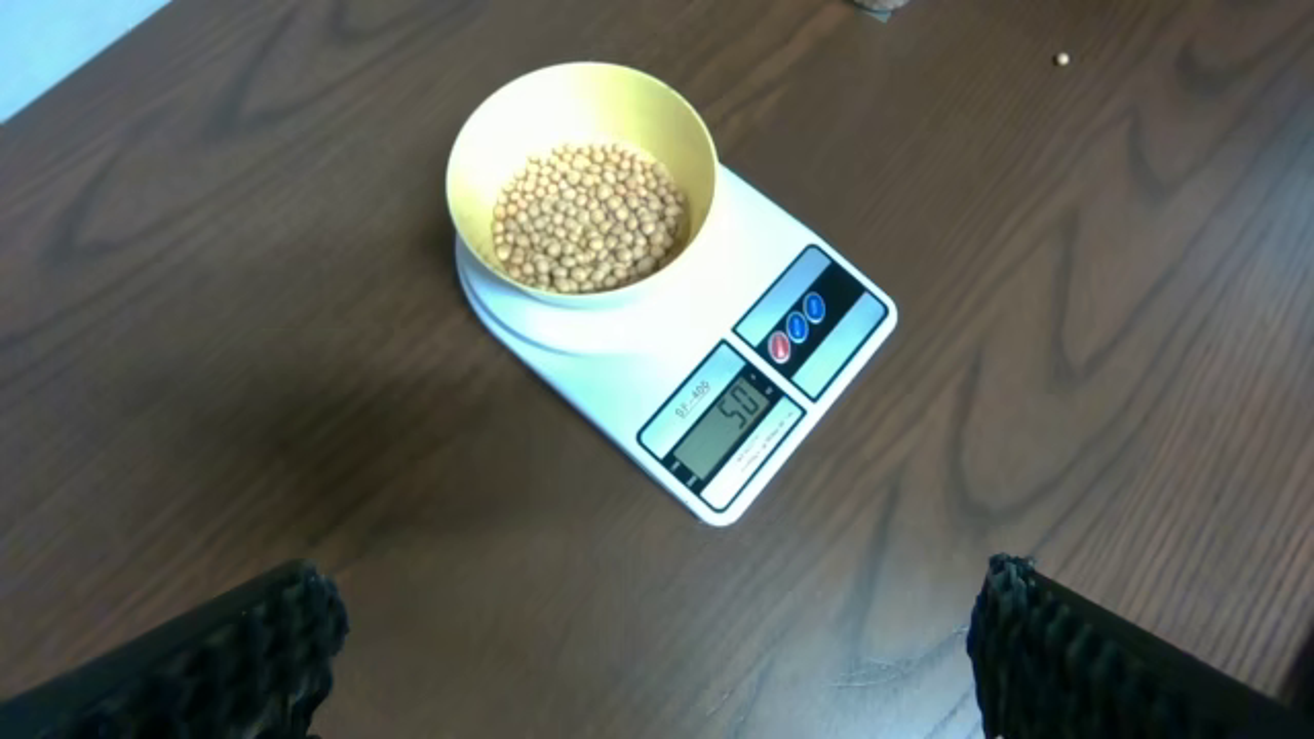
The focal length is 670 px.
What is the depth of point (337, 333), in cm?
35.2
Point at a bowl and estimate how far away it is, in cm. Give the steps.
Position in the image: (586, 101)
Opposite edges: (448, 165), (712, 203)
Size in pixels = sqrt((712 - 448)^2 + (203 - 165)^2) = 267 px
Actual size ≈ 11.9 cm
Distance = focal length * actual size / size in pixels = 670 * 11.9 / 267 = 29.9 cm
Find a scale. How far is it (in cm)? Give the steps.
Position in the image: (709, 368)
Opposite edges: (575, 408), (757, 193)
Size in pixels = sqrt((757 - 575)^2 + (408 - 193)^2) = 282 px
Actual size ≈ 15.0 cm
Distance = focal length * actual size / size in pixels = 670 * 15.0 / 282 = 35.6 cm
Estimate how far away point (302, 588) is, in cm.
8.6
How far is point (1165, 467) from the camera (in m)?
0.336
